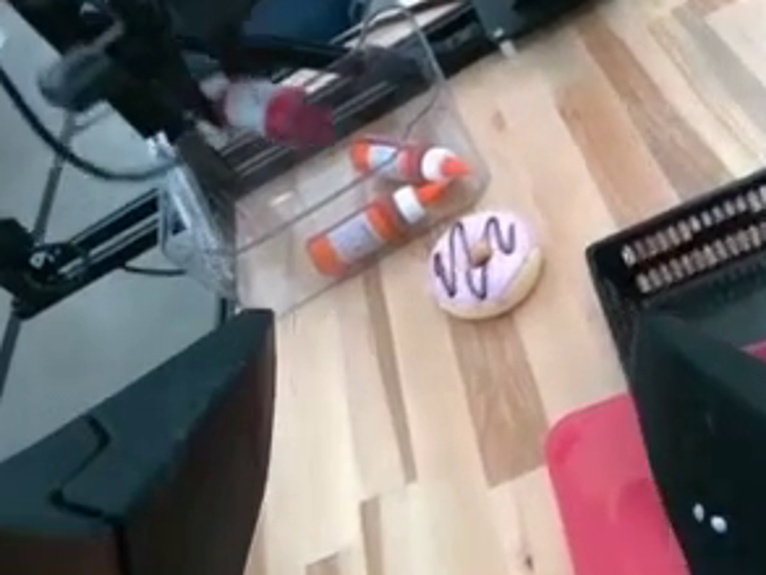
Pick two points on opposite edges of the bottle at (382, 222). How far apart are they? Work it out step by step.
True size ≈ 12.4 cm
Endpoints: (314, 264), (448, 183)
Apparent size = √((448 - 314)² + (264 - 183)²) = 157 px
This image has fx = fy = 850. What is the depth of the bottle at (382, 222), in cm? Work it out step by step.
Depth = focal length · true size / apparent size = 850 · 12.4 / 157 = 67.1 cm
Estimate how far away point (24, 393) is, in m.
2.568
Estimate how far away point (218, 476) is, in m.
0.082
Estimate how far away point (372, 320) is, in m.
0.646
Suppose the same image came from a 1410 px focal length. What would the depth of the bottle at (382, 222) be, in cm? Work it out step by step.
Depth = focal length · true size / apparent size = 1410 · 12.4 / 157 = 111.4 cm
